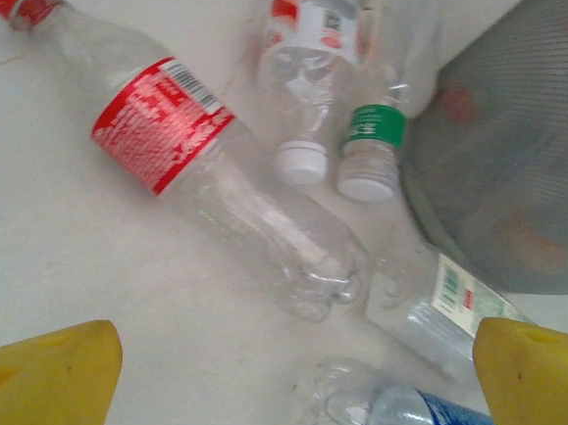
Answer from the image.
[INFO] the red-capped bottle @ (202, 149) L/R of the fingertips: left
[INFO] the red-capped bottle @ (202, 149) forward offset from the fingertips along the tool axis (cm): 11.0
